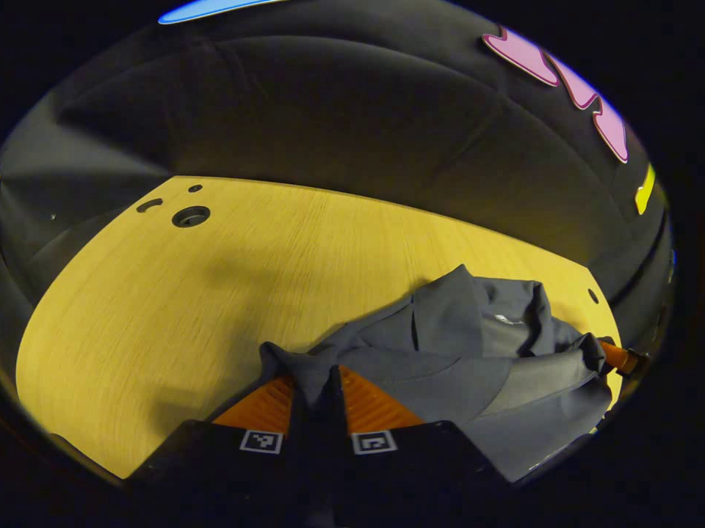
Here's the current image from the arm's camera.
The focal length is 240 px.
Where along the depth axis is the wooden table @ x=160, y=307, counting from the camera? 0.144 meters
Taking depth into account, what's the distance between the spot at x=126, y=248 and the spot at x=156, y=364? 0.174 meters
